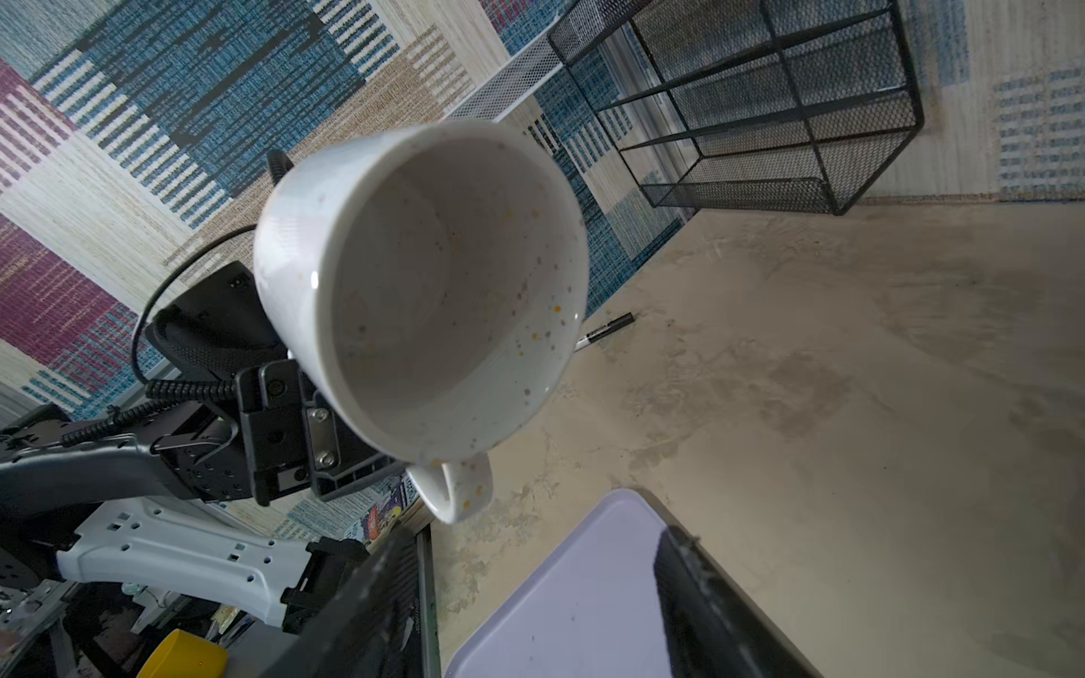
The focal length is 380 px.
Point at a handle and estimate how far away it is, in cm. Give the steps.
Location: (454, 486)
Endpoints: (420, 496), (492, 483)
Size in pixels = √((492 − 420)² + (496 − 483)²) = 73 px
Actual size ≈ 2.5 cm
Depth = focal length × actual size / size in pixels = 380 × 2.5 / 73 = 13.0 cm
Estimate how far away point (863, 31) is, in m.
0.373
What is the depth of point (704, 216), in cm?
70.2
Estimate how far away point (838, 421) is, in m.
0.324
